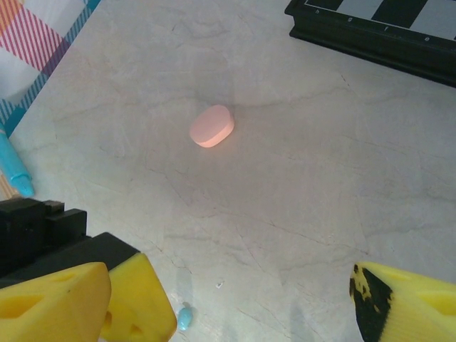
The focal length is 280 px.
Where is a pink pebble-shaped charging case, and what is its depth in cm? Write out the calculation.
Position in the image: (214, 124)
Edges: (194, 140), (230, 113)
Apparent size = √((230 - 194)² + (140 - 113)²) = 45 px
Physical size ≈ 5.7 cm
Depth = focal length · physical size / apparent size = 280 · 5.7 / 45 = 35.5 cm
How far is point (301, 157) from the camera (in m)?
0.33
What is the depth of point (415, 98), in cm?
29.8
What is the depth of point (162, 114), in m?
0.42
